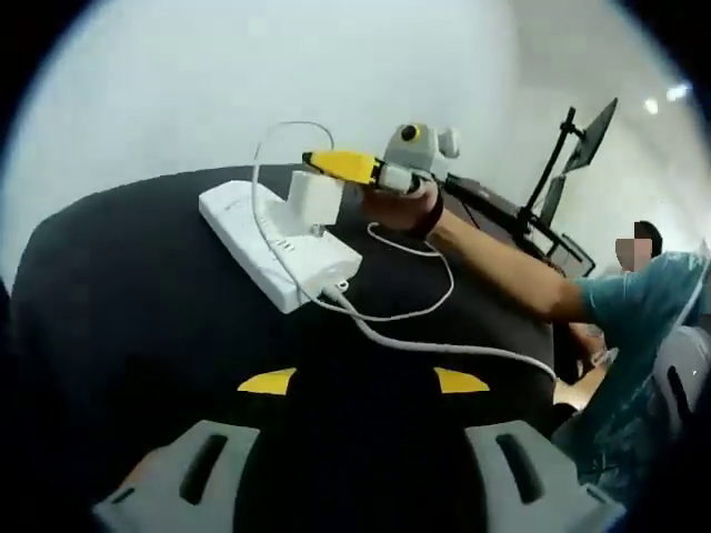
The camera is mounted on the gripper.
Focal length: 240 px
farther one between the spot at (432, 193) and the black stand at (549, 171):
The black stand at (549, 171).
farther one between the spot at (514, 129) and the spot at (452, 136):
The spot at (514, 129).
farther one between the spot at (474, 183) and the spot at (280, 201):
The spot at (474, 183).
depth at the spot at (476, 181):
199.4 centimeters.
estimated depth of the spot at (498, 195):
183.4 centimeters.
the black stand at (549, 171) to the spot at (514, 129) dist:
139.7 centimeters.
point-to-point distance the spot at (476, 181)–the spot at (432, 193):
215.4 centimeters.
